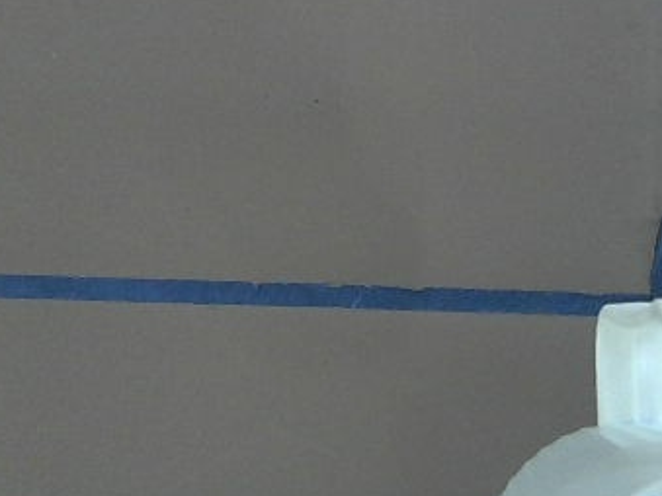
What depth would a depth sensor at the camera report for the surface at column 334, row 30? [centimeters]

37.6 centimeters

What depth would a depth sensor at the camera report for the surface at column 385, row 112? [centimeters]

37.4 centimeters

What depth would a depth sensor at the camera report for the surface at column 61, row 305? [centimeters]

39.3 centimeters

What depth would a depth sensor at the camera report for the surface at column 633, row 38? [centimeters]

36.0 centimeters

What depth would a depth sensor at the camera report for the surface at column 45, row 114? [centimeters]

39.2 centimeters

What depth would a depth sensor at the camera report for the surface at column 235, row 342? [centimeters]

38.4 centimeters

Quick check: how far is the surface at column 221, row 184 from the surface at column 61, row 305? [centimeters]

8.3 centimeters

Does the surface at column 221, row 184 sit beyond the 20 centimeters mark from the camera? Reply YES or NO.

YES

